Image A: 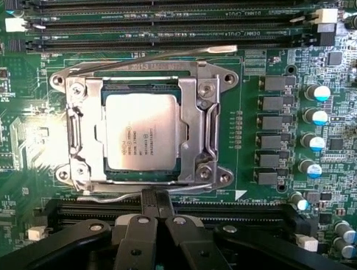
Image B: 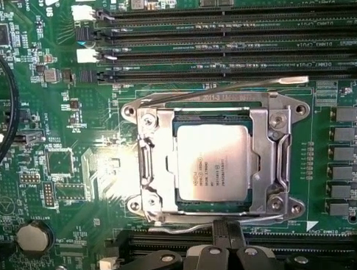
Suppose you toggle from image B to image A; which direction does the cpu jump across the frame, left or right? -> left
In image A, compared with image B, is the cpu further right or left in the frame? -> left
